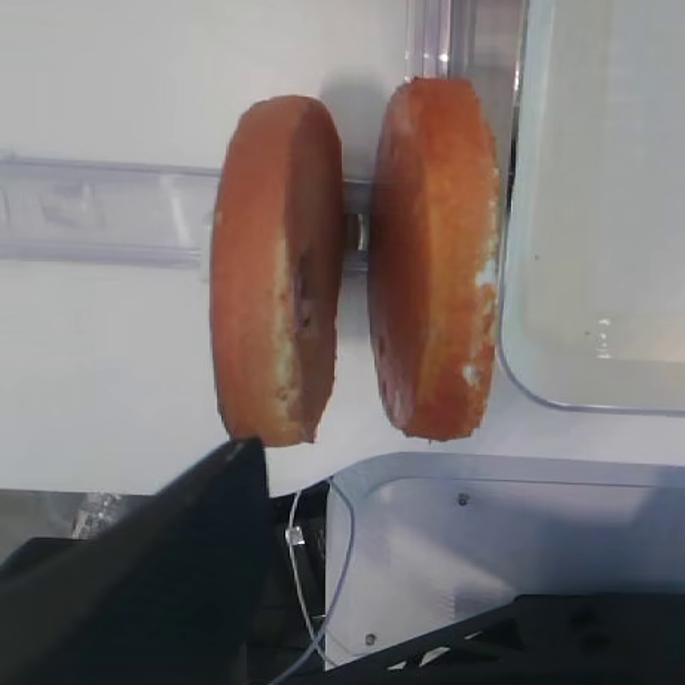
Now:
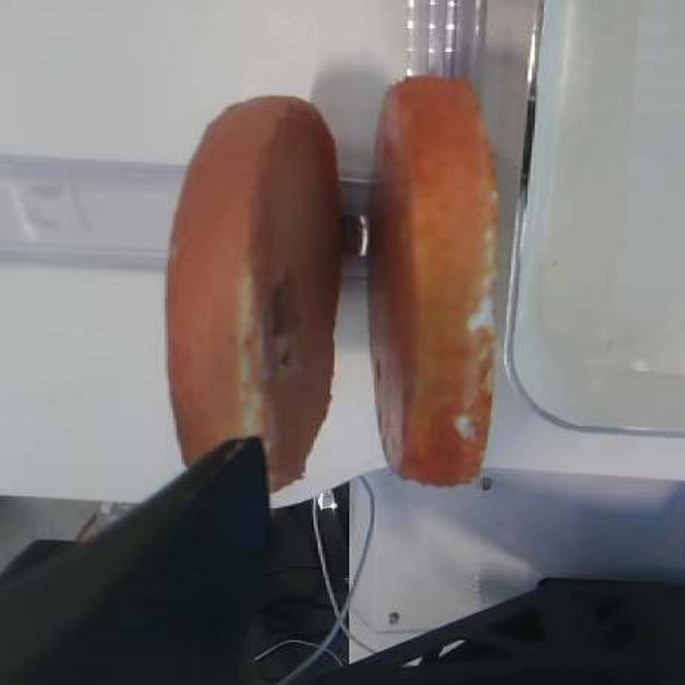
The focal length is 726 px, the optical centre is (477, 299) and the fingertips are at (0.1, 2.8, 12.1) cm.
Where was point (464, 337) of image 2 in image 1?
[471, 293]
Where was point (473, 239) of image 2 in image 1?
[478, 207]
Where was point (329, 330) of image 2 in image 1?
[332, 317]
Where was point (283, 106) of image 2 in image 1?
[304, 103]
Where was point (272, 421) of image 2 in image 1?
[299, 370]
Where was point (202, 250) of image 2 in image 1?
[244, 216]
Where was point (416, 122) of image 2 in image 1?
[426, 112]
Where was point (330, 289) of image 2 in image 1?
[335, 277]
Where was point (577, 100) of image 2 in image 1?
[557, 107]
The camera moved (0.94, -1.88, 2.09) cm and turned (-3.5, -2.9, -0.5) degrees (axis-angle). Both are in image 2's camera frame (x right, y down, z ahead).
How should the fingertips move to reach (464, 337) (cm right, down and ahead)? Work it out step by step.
Match in image 1: (471, 293)
Lens distortion: small
Corrected for the turn = (471, 293) rotated by (3.5, 2.9, 0.5) degrees = (508, 249)
Shift in y = 249 - 337 = -88 px
Pixels from centre = 249 - 299 = -50 px
Depth = (focal length · move down - pixels from centre · move ahead) / shift = (726 · (-1.88) - (-50) · 2.09) / (-88) = (-1364.88 - (-104.5)) / (-88) = -1260.38 / (-88) = 14.3 cm
Right of the camera = (x - centre x) · depth / focal length = (464 - 477) · 14.3 / 726 = -0.3 cm
Down from the camera = (y - centre y) · depth / focal length = (337 - 299) · 14.3 / 726 = 0.7 cm
Offset = (right, down, depth) - fingertips = (-0.3, 0.7, 14.3) - (0.1, 2.8, 12.1) = (-0.4, -2.1, 2.2) cm
Between the fingers? no
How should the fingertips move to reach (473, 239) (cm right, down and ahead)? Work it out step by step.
Match in image 1: (478, 207)
Lens distortion: small
Corrected for the turn = (478, 207) rotated by (3.5, 2.9, 0.5) degrees = (516, 162)
Shift in y = 162 - 239 = -77 px
Pixels from centre = 162 - 299 = -137 px
Depth = (focal length · move down - pixels from centre · move ahead) / shift = (726 · (-1.88) - (-137) · 2.09) / (-77) = (-1364.88 - (-286.33)) / (-77) = -1078.55 / (-77) = 14.0 cm
Right of the camera = (x - centre x) · depth / focal length = (473 - 477) · 14.0 / 726 = -0.1 cm
Down from the camera = (y - centre y) · depth / focal length = (239 - 299) · 14.0 / 726 = -1.2 cm
Offset = (right, down, depth) - fingertips = (-0.1, -1.2, 14.0) - (0.1, 2.8, 12.1) = (-0.2, -4.0, 1.9) cm
Between the fingers? no
